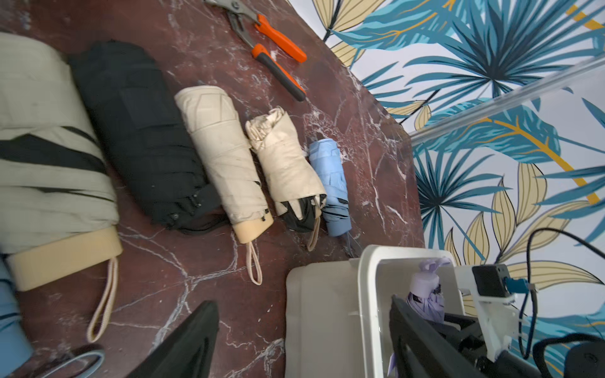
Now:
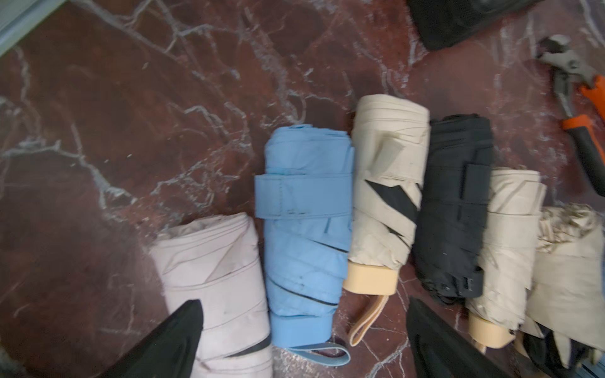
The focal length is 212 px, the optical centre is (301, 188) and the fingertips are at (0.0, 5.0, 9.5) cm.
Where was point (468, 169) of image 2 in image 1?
[122, 95]
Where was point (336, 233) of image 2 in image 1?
out of view
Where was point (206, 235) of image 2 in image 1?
out of view
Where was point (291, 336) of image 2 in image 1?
out of view
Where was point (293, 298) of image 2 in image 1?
out of view
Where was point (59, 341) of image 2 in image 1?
out of view
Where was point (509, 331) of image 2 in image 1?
[260, 219]
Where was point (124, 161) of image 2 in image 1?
out of view
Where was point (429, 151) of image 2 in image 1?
[76, 90]
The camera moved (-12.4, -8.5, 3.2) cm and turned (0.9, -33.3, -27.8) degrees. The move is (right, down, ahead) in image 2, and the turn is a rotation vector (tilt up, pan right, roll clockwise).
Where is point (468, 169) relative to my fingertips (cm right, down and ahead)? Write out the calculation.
In image 1: (122, 95)
Lens distortion: small
Without the rotation = (122, 95) rotated by (-0.9, 33.3, 27.8) degrees = (319, 83)
Shift in x = 319 − 468 = -149 px
Pixels from centre = 319 − 301 = 18 px
Depth = (focal length × move right − pixels from centre × move ahead) / shift = (212 × (-12.4) − 18 × 3.2) / (-149) = (-2628.8 − 57.6) / (-149) = -2686.4 / (-149) = 18.0 cm
Right of the camera = (x − centre x) × depth / focal length = (468 − 301) × 18.0 / 212 = 14.2 cm
Down from the camera = (y − centre y) × depth / focal length = (169 − 188) × 18.0 / 212 = -1.6 cm
Offset = (right, down, depth) − fingertips = (14.2, -1.6, 18.0) − (0.0, 5.0, 9.5) = (14.2, -6.6, 8.5) cm
Between the fingers? no
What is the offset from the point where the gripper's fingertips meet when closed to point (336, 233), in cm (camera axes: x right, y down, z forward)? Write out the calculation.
In image 1: out of view, so can't triangulate
Estimated depth ≈ 16.1 cm
Right of the camera ≈ 2.6 cm
Down from the camera ≈ 3.2 cm
Offset = (right, down, depth) − fingertips = (2.6, 3.2, 16.1) − (0.0, 5.0, 9.5) = (2.6, -1.8, 6.6) cm
Between the fingers? no
